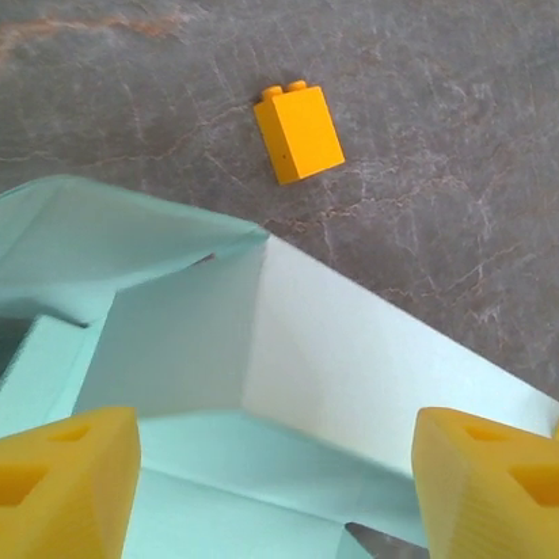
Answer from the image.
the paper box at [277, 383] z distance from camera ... 4 inches
